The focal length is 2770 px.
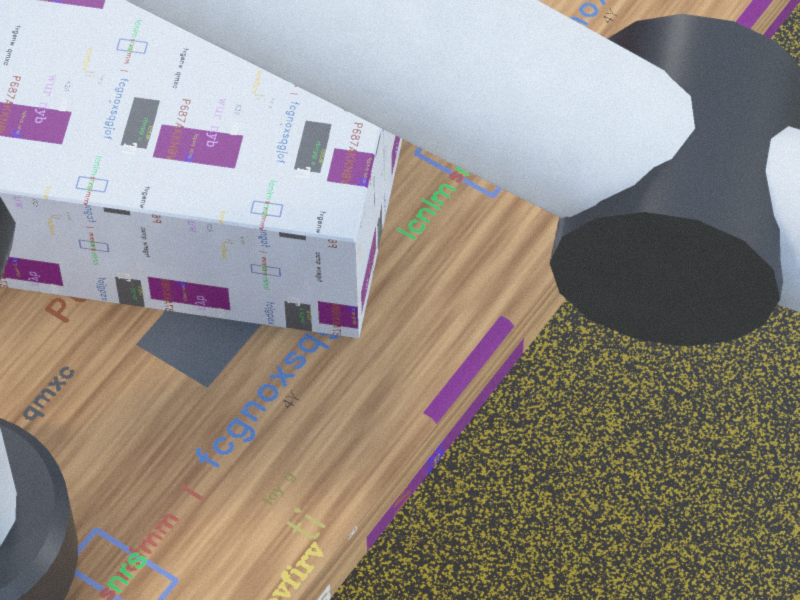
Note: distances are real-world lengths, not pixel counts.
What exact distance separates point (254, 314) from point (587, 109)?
0.957 ft

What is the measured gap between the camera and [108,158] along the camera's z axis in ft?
2.957

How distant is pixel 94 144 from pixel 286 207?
0.068 meters

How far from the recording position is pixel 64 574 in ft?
2.841

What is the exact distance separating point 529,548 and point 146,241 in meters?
0.856

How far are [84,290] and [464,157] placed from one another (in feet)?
0.995

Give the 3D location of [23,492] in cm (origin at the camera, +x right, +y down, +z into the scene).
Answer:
(-11.7, 6.0, 86.0)

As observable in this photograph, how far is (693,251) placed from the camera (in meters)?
0.674

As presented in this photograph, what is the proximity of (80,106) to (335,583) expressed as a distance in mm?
178

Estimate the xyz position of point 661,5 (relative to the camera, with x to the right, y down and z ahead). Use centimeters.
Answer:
(9.5, -10.7, 100.9)

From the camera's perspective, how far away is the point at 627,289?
69.3 centimetres

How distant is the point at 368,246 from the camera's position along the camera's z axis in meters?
0.920

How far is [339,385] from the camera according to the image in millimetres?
921

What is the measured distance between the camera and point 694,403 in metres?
1.784

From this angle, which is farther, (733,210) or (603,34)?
(603,34)

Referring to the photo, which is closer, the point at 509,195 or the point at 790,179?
the point at 790,179

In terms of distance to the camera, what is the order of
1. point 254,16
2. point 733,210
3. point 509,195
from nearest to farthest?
point 254,16, point 733,210, point 509,195

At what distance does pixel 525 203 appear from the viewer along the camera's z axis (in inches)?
37.85

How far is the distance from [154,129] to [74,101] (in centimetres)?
2.9

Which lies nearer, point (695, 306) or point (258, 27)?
point (258, 27)

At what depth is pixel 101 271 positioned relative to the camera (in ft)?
3.031

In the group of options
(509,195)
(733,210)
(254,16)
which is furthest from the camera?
(509,195)

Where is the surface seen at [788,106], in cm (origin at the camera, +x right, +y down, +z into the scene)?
(9.8, -4.9, 69.7)
